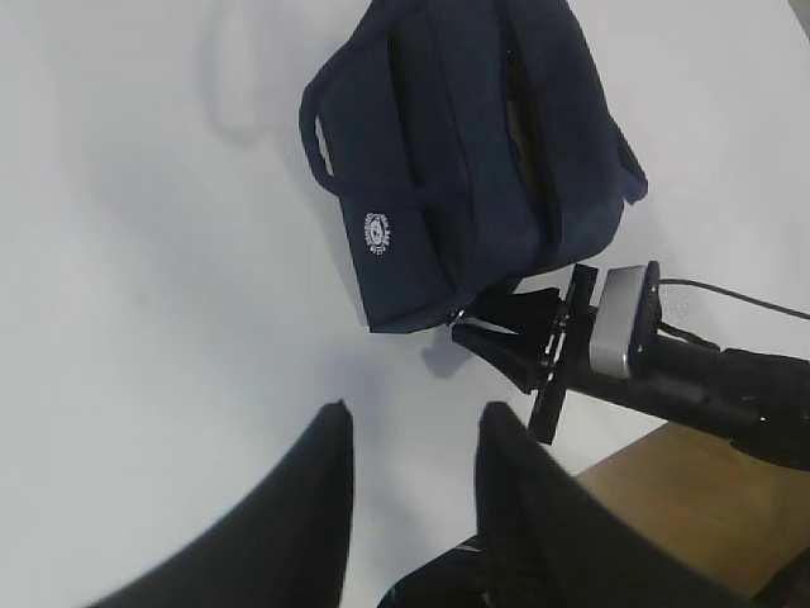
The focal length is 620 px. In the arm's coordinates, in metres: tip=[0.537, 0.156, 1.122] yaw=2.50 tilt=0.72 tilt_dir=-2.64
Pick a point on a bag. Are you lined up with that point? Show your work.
Bag: pixel (485, 171)
Going straight down, the gripper lands at: (236, 455)
Offset right in the image ≈ 0.092 m
Offset up in the image ≈ 0.140 m
Image right, in the arm's axes = (cos(yaw), sin(yaw)) = (cos(2.50), sin(2.50)) = (-0.801, 0.598)
Image up, in the arm's axes = (-sin(yaw), cos(yaw)) = (-0.598, -0.801)
Move = offset right · image right + offset up · image up = 0.092 · (-0.801, 0.598) + 0.140 · (-0.598, -0.801) = (-0.157, -0.057) m
New position = tip + move = (0.537, 0.156) + (-0.157, -0.057) = (0.380, 0.099) m
Distance to move = √((-0.157)² + (-0.057)²) = 0.167 m
Lined up (within 0.02 m)? 0.167 ≥ 0.02, so no
